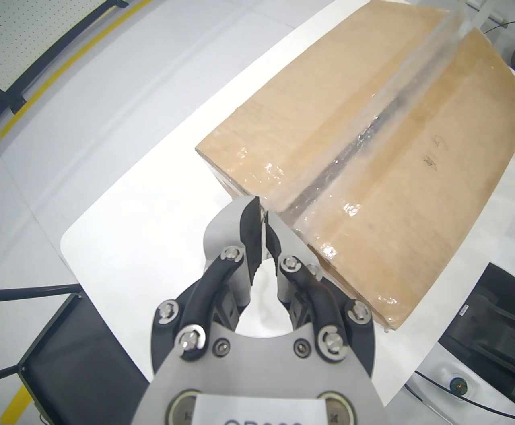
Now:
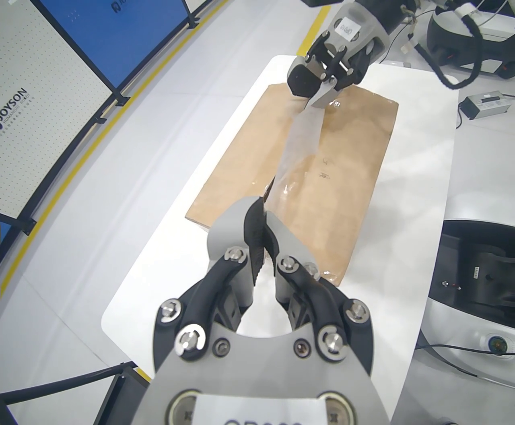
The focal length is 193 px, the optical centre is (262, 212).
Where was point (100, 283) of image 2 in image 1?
[79, 189]
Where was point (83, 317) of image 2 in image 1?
[56, 218]
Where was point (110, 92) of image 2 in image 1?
out of view
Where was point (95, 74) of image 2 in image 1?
out of view
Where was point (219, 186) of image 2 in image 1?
[262, 119]
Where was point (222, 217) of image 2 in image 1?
moved
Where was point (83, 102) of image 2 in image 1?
out of view
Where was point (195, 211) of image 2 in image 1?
[213, 144]
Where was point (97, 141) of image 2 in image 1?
[110, 27]
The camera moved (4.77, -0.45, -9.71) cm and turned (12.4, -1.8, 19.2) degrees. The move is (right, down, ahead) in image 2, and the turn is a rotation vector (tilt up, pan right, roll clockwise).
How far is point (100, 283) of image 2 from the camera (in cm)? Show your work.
In image 1: (79, 189)
Lens distortion: too large to triangulate
Estimated depth ≈ 113.4 cm
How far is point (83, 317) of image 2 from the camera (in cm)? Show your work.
In image 1: (56, 218)
Lens distortion: too large to triangulate
Estimated depth ≈ 105.7 cm
